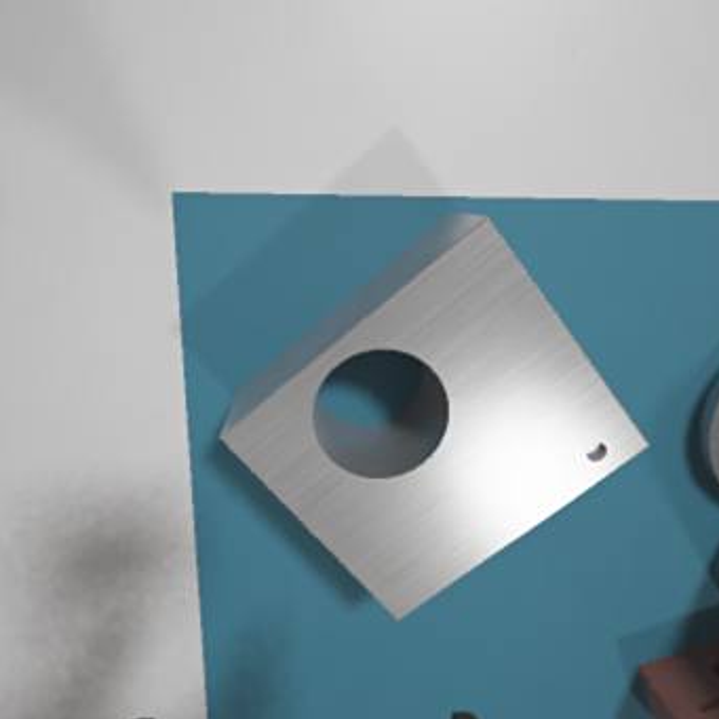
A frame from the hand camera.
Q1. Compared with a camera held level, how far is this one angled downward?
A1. 75 deg.

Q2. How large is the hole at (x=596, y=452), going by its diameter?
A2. 0.7cm.

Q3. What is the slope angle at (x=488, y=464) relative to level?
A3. 0 deg.

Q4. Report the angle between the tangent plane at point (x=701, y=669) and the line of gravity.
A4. 0 deg.

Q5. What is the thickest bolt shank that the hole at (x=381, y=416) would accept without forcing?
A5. 4.3cm.

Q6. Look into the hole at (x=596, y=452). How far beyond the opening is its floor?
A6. 0.4cm.

